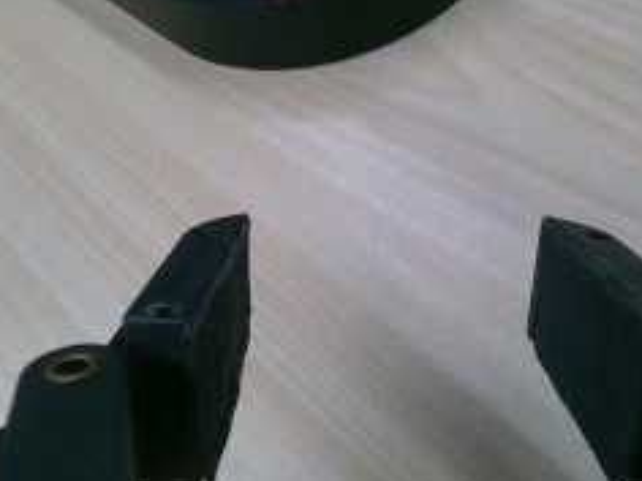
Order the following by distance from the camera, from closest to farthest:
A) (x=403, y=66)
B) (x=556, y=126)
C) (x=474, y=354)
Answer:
(x=474, y=354)
(x=556, y=126)
(x=403, y=66)

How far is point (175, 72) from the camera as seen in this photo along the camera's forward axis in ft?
0.710

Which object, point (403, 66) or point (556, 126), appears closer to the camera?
point (556, 126)

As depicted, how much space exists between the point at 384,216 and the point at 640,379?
0.105 meters

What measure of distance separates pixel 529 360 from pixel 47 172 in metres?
0.168

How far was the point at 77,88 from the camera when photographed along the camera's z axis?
225mm

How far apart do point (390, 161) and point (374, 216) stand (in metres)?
0.019

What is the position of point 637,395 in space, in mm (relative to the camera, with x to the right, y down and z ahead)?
(38, 19, 71)

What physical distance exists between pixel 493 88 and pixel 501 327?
7.8cm

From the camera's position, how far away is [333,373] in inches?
5.99

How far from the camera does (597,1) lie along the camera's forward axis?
0.619 ft

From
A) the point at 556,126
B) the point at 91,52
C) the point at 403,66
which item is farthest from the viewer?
the point at 91,52

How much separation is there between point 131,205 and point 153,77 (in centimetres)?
5.6

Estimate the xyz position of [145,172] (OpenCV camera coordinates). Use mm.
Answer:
(-58, -23, 197)

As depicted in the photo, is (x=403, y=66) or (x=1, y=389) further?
(x=403, y=66)

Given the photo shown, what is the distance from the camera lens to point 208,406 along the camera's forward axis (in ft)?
0.247

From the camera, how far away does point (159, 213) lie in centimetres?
18.8

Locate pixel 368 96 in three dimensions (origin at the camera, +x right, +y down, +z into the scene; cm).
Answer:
(1.6, -4.7, 19.1)

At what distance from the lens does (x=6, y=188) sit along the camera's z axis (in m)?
0.208

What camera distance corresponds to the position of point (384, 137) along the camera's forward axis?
0.182 meters

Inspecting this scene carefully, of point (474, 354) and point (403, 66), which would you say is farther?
point (403, 66)

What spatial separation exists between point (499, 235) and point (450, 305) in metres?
0.024

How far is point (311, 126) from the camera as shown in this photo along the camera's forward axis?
191 millimetres
